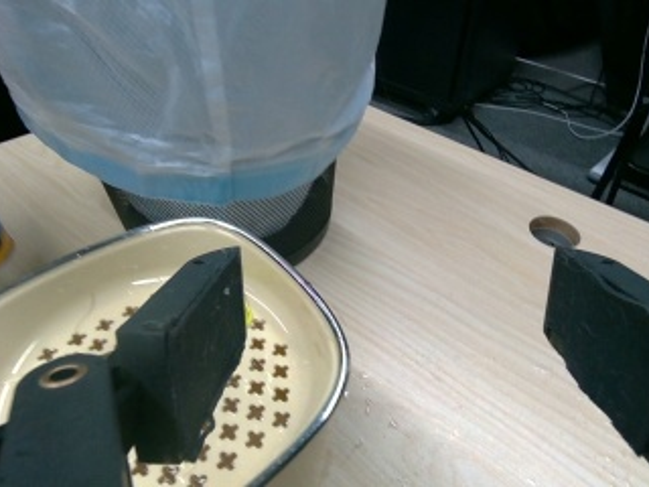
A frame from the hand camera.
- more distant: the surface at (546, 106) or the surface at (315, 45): the surface at (546, 106)
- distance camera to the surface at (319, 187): 39 cm
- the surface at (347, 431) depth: 28 cm
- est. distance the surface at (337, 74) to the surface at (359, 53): 3 cm
